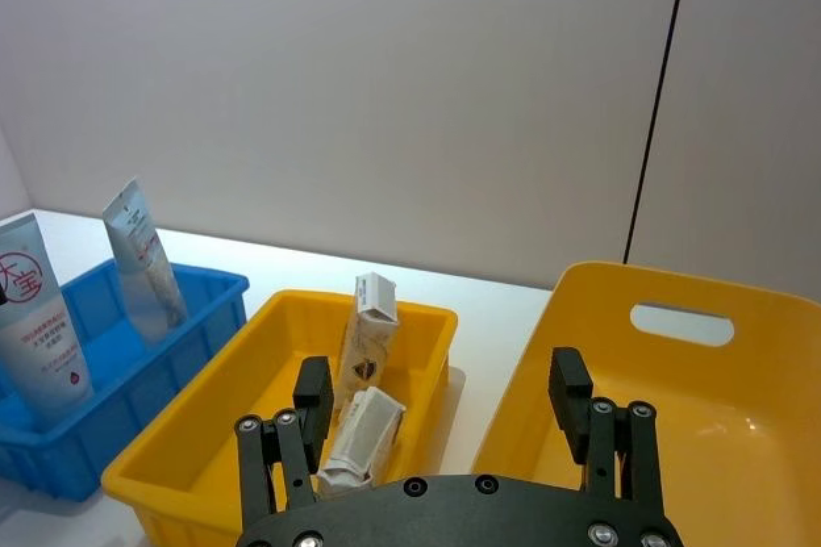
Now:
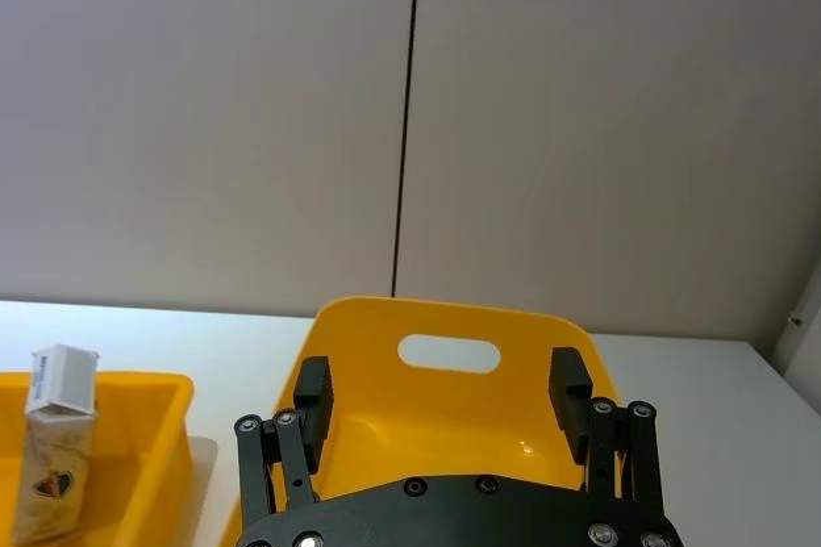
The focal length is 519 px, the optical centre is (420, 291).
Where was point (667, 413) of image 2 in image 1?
out of view
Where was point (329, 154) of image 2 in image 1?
[580, 140]
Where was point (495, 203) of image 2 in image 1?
[743, 188]
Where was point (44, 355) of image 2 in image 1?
[363, 278]
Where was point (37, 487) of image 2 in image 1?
[355, 368]
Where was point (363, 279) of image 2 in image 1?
[597, 258]
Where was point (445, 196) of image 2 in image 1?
[688, 181]
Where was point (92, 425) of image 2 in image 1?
[395, 329]
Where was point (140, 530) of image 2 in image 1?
[426, 405]
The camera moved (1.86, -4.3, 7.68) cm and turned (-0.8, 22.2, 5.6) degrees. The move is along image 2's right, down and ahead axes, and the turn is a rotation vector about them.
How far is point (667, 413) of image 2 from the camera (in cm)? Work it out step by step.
Match in image 1: out of view, so can't triangulate
Depth ≈ 47.8 cm
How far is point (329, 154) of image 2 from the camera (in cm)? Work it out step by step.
Match in image 1: (580, 140)
Lens distortion: small
Without the rotation = (580, 140) rotated by (0.8, -22.2, -5.6) degrees = (359, 133)
Disparity in x = 359 - 329 = 30 px
Pixels from centre = 359 - 420 = -61 px
Depth = (focal length × move right - pixels from centre × move ahead) / disparity = (519 × 1.86 - (-61) × 7.68) / 30 = (965.34 - (-468.48)) / 30 = 1433.82 / 30 = 47.8 cm
